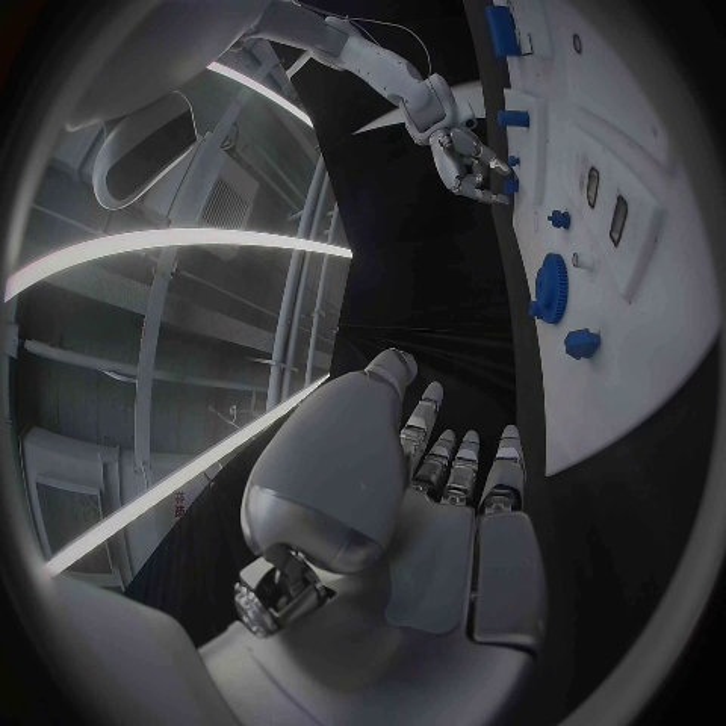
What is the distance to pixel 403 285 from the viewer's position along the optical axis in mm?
1318

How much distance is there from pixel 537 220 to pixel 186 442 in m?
2.910

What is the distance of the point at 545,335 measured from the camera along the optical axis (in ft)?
0.617

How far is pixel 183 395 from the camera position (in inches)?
68.17

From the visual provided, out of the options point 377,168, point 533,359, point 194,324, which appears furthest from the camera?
point 194,324

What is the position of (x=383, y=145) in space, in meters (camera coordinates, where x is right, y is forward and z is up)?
(0.109, 1.060, 1.149)

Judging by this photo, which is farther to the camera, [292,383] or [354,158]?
[292,383]

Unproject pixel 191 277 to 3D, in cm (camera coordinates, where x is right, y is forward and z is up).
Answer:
(-175.7, 155.2, 70.2)

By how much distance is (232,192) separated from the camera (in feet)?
6.050

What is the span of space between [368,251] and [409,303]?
0.601 m

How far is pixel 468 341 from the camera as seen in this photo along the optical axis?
1000 millimetres

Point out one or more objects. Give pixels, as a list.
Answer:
- gear [549,288]

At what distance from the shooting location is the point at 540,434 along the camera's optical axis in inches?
7.59

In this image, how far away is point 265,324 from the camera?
7.557ft

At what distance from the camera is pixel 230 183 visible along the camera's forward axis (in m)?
1.801

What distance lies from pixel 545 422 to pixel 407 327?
3.462 feet

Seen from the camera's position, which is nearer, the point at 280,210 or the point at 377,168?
the point at 377,168

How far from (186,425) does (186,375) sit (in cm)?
51.3
